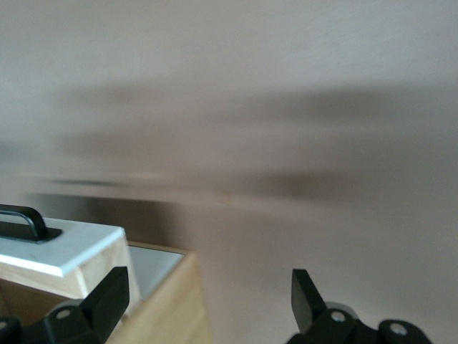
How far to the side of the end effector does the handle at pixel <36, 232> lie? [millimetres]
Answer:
left 190
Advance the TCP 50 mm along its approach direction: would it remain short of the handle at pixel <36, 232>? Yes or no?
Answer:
Yes
